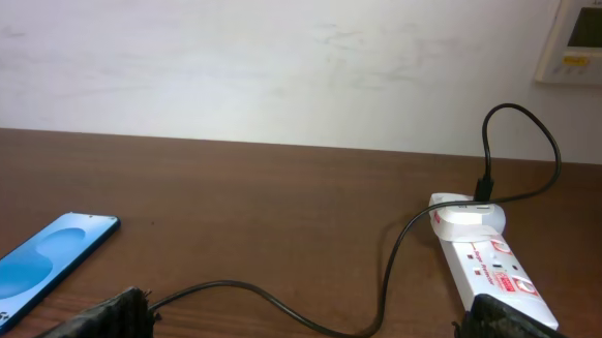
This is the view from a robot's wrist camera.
Operator: left or right of the gripper, the phone?
Robot: Left.
Operator: What forward advance puts the fingertips level with the phone?
Robot: 16.9 centimeters.
